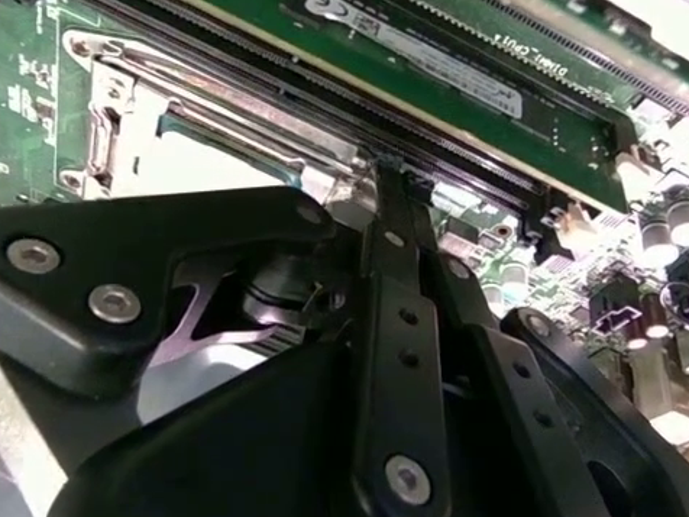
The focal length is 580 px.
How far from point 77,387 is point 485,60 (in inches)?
3.93

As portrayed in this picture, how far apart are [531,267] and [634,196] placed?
0.055 meters

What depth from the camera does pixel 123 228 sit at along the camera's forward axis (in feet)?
0.278

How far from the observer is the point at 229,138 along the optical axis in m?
0.156

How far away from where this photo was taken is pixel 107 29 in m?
0.143

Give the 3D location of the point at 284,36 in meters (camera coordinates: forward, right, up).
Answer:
(0.099, -0.010, 0.039)

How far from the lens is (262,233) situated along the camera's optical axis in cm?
10.2

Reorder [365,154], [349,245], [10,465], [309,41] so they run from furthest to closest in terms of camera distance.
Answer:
[365,154] → [349,245] → [309,41] → [10,465]

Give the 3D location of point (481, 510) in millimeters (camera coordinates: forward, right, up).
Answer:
(73, 17, -31)

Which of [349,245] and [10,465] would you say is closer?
[10,465]

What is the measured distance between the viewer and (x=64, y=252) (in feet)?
0.247

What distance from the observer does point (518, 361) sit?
9.4 cm

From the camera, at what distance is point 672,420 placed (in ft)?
0.551

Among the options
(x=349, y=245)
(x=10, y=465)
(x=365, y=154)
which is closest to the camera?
(x=10, y=465)

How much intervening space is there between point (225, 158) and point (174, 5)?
42 millimetres

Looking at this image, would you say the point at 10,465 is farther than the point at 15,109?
No

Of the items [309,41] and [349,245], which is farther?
[349,245]

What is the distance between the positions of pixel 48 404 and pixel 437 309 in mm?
69

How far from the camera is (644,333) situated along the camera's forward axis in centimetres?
16.7

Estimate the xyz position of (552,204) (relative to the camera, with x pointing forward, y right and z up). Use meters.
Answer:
(0.140, 0.051, 0.013)

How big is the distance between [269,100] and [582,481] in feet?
0.362

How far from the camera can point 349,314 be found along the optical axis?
0.336 feet

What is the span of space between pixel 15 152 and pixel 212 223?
0.422 ft
